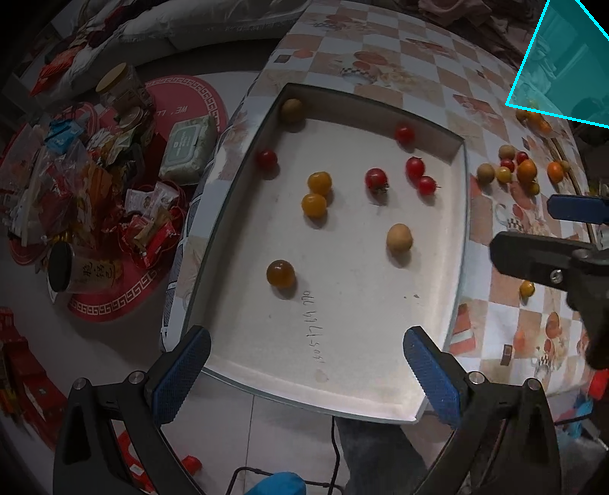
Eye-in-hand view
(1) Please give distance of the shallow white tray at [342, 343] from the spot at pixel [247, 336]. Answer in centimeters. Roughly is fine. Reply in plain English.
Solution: Best guess: 8 centimeters.
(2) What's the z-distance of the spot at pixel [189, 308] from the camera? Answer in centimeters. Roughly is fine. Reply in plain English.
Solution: Depth: 17 centimeters.
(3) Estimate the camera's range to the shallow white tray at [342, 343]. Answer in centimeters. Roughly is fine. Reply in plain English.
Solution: Its depth is about 19 centimeters.
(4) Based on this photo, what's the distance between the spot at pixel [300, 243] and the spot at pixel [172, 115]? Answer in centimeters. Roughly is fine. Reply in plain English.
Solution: Around 57 centimeters, point to point.
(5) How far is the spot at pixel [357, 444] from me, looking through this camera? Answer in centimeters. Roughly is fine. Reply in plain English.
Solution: Maybe 33 centimeters.
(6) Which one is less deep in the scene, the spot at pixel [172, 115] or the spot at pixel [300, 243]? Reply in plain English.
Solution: The spot at pixel [300, 243] is in front.
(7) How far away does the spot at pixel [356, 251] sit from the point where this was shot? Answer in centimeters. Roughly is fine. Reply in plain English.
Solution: I'd say 20 centimeters.
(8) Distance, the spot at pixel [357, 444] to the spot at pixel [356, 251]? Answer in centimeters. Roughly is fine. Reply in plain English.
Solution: About 38 centimeters apart.
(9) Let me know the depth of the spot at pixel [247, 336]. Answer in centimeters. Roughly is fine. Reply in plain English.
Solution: 19 centimeters.
